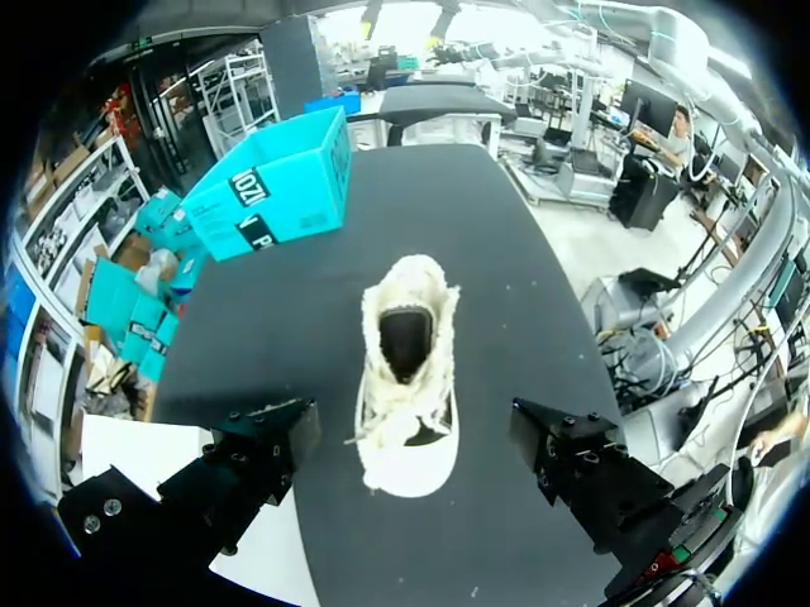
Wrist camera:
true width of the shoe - 0.073 metres
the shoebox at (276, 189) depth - 0.350 metres
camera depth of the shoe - 0.194 metres
